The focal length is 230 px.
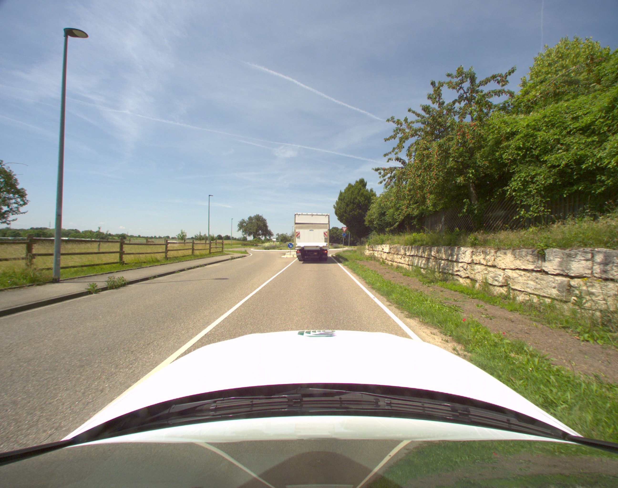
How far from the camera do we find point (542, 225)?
5.93 m

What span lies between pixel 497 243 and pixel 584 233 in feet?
5.89

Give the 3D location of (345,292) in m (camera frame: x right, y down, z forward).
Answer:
(0.96, 1.49, 6.93)

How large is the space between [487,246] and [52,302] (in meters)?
11.9

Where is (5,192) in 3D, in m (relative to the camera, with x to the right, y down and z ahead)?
(-25.80, -4.15, 19.40)

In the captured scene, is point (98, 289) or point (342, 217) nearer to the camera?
point (98, 289)

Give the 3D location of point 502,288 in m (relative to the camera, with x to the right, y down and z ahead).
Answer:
(4.65, 1.12, 5.67)

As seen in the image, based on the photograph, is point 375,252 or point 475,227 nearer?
point 475,227

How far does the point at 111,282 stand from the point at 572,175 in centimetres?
1358

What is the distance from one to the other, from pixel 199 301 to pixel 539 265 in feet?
26.4

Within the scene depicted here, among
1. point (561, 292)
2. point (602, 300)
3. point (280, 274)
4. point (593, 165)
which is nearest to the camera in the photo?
point (602, 300)

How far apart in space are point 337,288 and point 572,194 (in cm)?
699

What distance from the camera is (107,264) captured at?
10631 millimetres

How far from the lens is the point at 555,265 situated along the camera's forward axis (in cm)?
483

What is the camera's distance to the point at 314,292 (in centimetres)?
701

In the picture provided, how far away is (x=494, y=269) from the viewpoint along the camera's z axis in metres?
6.45

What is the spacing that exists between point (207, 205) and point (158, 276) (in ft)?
84.9

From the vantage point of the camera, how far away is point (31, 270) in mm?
7071

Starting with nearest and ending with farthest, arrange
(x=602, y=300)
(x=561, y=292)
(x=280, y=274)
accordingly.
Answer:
(x=602, y=300)
(x=561, y=292)
(x=280, y=274)

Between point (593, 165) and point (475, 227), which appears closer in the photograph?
point (593, 165)

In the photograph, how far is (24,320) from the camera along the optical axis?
4422 mm

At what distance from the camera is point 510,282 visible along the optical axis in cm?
593

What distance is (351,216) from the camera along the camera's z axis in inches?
1274
